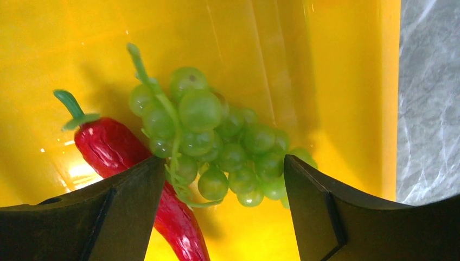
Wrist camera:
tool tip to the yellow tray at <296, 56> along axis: 0.06 m
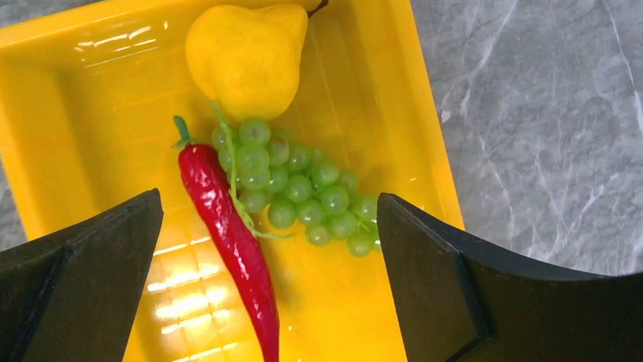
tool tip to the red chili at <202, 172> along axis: 0.06 m
